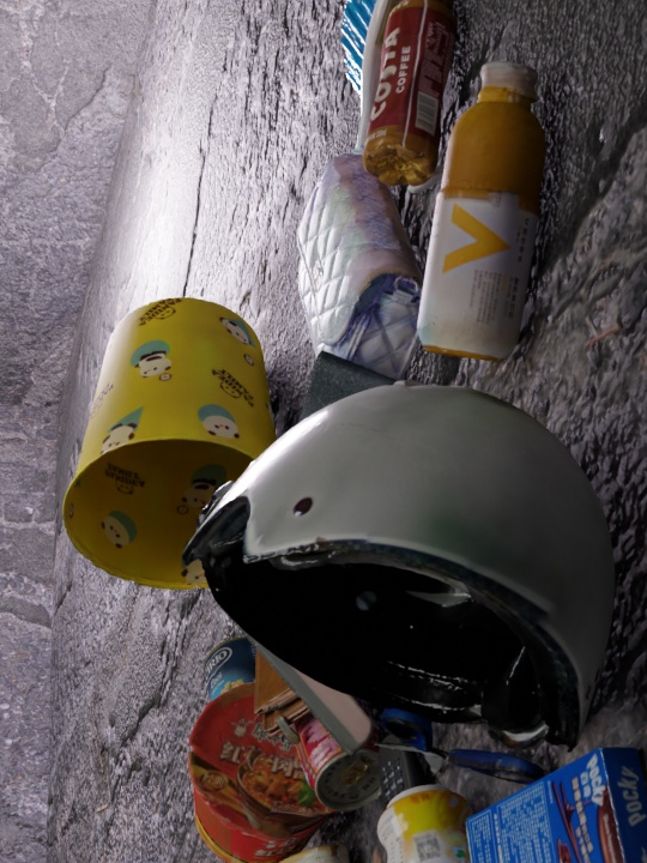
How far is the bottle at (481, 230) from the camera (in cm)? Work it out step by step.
Opposite edges: (509, 62), (464, 357)
True span ≈ 19.5 cm
Apparent span = √((509 - 464)² + (357 - 62)²) = 298 px
Focal length ≈ 1100 px
Distance = focal length · true span / apparent span = 1100 · 19.5 / 298 = 72.0 cm
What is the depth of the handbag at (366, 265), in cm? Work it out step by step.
Opposite edges: (358, 153), (358, 365)
True span ≈ 17.9 cm
Apparent span = 365 - 153 = 212 px
Distance = focal length · true span / apparent span = 1100 · 17.9 / 212 = 92.9 cm
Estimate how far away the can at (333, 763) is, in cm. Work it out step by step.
Opposite edges: (293, 723), (378, 796)
True span ≈ 8.7 cm
Apparent span = √((378 - 293)² + (796 - 723)²) = 112 px
Distance = focal length · true span / apparent span = 1100 · 8.7 / 112 = 85.4 cm
